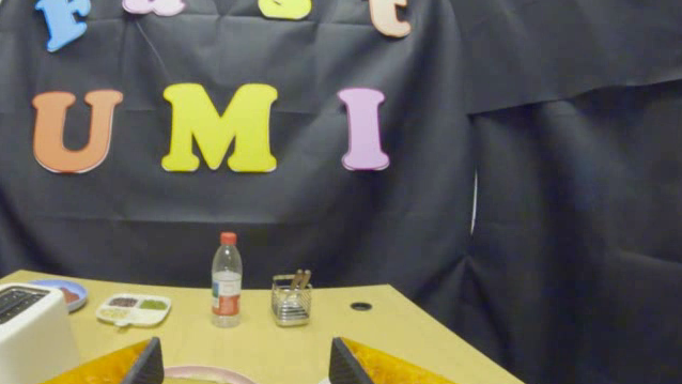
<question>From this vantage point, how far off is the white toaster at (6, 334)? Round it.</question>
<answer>0.20 m</answer>
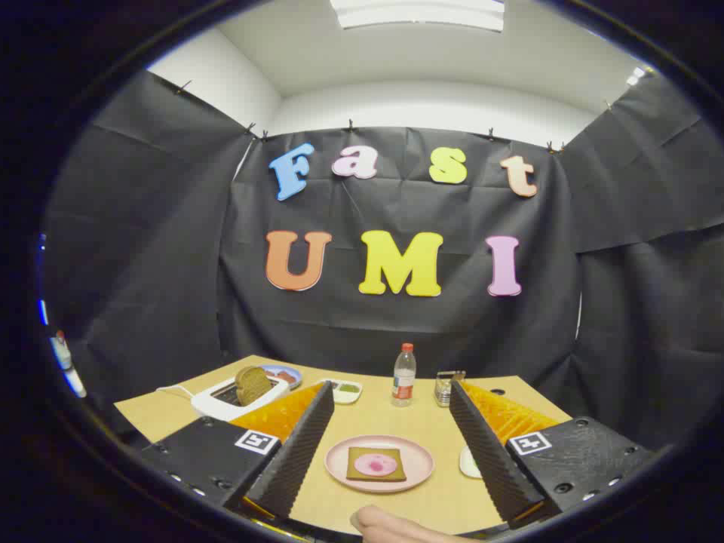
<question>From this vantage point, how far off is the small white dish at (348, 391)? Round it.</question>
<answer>0.67 m</answer>
